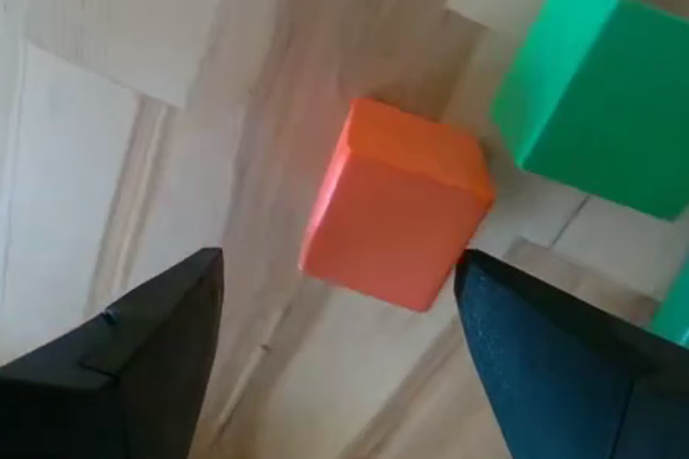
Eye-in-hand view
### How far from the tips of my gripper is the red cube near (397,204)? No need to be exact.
0.02 meters

